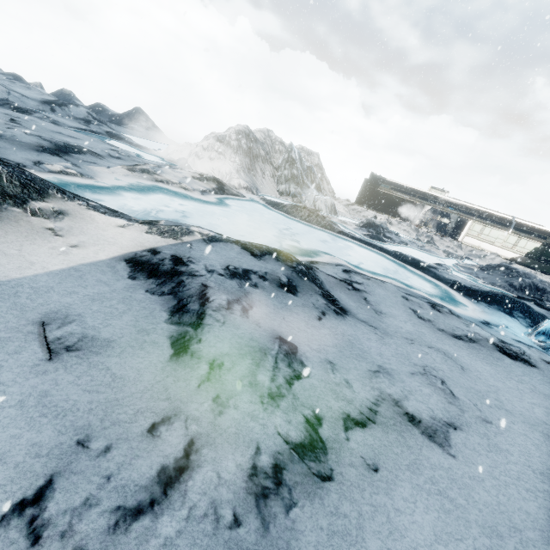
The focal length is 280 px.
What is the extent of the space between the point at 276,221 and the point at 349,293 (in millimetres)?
9651

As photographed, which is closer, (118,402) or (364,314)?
(118,402)

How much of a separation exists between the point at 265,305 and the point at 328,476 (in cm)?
299

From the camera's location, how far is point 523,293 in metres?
17.9

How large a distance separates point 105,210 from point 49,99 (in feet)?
132

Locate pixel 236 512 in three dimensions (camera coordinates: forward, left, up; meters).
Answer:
(2.28, 0.32, -1.97)

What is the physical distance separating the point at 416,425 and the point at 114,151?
847 inches

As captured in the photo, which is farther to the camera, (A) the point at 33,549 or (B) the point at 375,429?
(B) the point at 375,429

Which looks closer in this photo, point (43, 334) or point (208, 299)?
point (43, 334)

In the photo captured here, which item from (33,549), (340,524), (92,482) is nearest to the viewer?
(33,549)

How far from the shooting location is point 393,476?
10.3ft

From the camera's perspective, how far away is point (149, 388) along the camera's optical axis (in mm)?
3111

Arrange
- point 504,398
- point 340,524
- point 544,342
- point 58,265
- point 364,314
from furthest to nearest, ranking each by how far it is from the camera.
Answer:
point 544,342 → point 364,314 → point 504,398 → point 58,265 → point 340,524

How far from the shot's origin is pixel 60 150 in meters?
12.9

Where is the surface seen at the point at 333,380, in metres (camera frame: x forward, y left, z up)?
(4.11, -0.87, -1.57)

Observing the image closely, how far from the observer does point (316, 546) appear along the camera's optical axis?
7.57 feet

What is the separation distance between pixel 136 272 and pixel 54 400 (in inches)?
103

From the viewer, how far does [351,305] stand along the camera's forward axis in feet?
25.2

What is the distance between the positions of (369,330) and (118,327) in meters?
5.00

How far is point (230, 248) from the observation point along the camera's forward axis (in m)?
6.84

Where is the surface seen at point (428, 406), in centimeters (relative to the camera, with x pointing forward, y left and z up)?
(437, -244, -208)

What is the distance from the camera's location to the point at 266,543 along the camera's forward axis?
219cm

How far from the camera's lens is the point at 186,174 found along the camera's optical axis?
18.0 m
